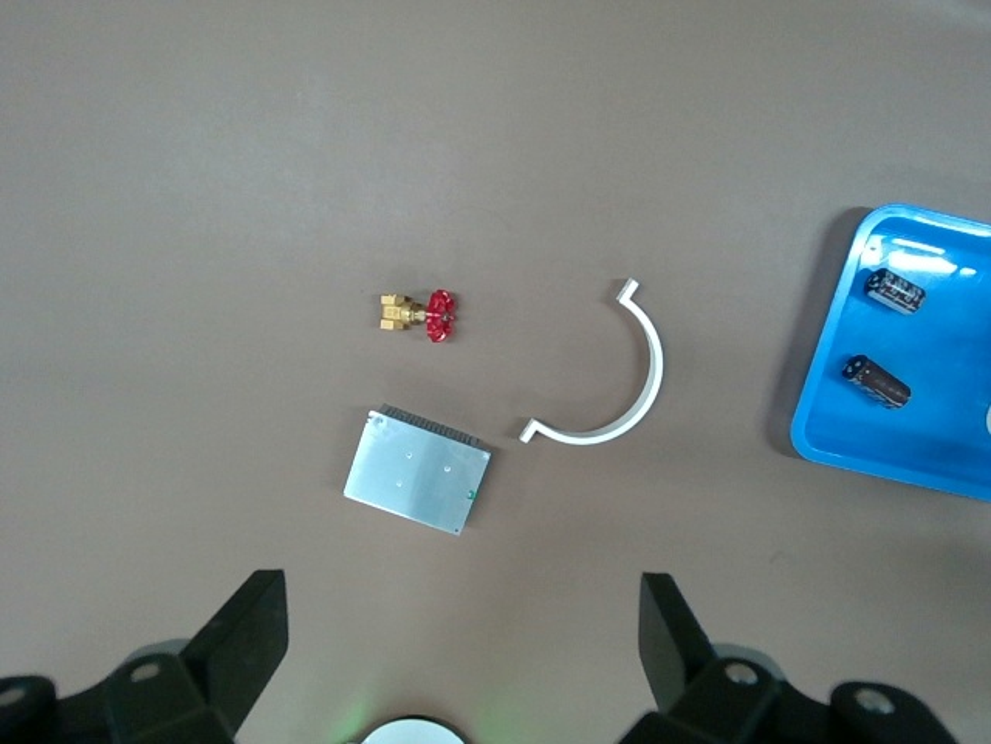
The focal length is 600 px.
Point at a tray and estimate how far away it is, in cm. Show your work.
Pixel: (931, 442)
Edge pixels: (887, 478), (947, 213)
Span in pixels = sqrt((947 - 887)**2 + (478 - 213)**2) = 272 px
Physical span ~ 26.7 cm
Depth = focal length * physical span / span in pixels = 600 * 26.7 / 272 = 58.9 cm
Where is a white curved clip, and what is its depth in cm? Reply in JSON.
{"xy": [613, 430], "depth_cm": 62.4}
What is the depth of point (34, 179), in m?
0.60
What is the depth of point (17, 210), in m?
0.61
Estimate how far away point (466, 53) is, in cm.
57.2
